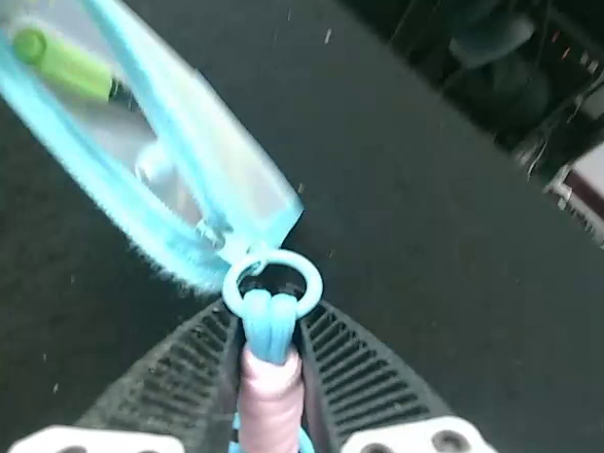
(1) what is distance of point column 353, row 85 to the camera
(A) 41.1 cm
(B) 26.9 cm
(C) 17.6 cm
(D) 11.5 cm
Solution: A
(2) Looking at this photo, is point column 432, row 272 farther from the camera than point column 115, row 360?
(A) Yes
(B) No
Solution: A
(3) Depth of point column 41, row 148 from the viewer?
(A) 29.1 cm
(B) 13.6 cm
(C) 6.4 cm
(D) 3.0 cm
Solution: A
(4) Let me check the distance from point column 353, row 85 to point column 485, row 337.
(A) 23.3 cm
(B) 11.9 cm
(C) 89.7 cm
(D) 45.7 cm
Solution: A
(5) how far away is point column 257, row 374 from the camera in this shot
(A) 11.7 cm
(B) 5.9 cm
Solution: A
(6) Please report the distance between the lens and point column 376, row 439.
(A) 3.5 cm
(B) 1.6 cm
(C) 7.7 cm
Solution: C
